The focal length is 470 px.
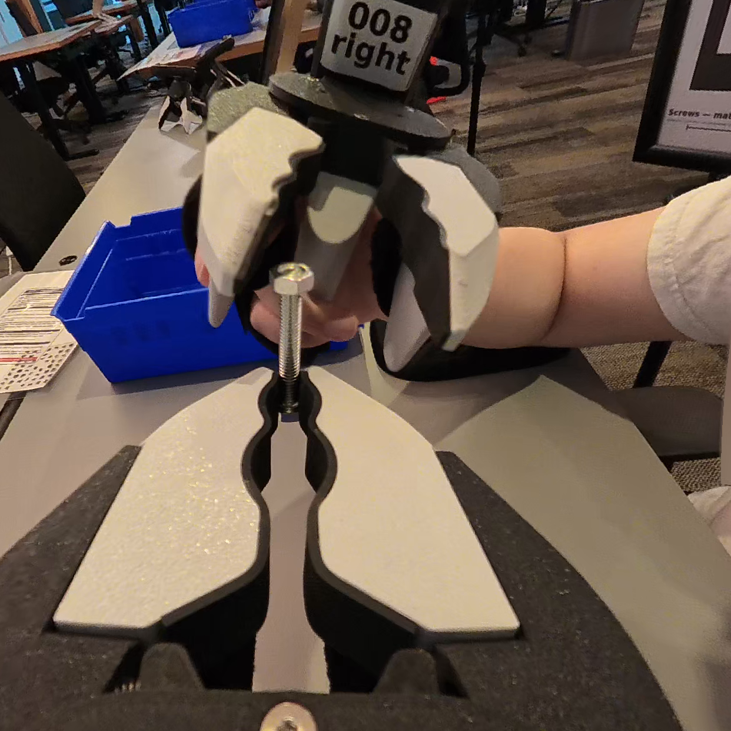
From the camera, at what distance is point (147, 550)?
0.067 meters

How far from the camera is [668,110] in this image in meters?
0.714

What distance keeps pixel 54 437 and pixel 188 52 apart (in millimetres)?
1739

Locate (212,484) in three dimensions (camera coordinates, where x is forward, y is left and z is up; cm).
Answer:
(8.2, 2.9, -2.2)

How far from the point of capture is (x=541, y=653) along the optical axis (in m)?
0.063

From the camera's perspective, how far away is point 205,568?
0.216 feet

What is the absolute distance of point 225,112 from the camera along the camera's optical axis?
151 mm

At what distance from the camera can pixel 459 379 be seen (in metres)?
0.459

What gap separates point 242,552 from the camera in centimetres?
6.9

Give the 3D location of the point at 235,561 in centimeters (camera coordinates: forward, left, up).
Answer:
(6.8, 2.0, -3.0)

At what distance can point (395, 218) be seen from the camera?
161 millimetres

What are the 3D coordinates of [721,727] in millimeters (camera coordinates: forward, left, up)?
(256, -174, -183)

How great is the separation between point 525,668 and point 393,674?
1.7 cm

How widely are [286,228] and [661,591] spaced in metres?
0.309

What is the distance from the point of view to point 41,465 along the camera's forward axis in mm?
400
